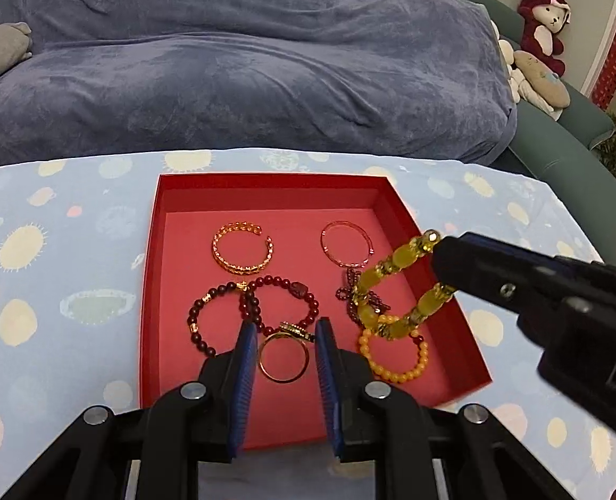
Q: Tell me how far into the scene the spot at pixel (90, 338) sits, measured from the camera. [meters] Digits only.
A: 0.213
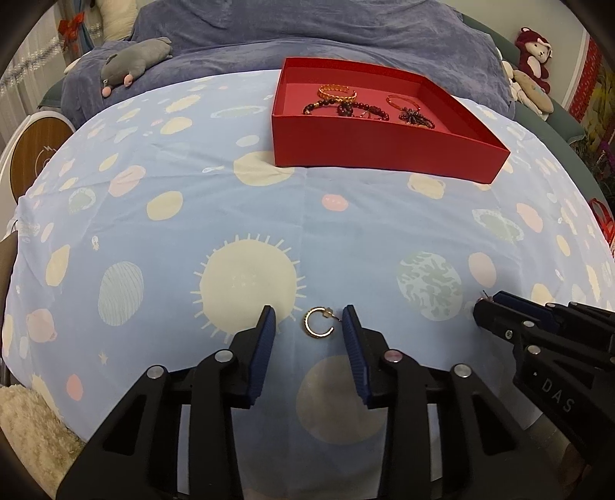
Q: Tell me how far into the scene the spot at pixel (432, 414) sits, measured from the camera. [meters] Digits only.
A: 0.094
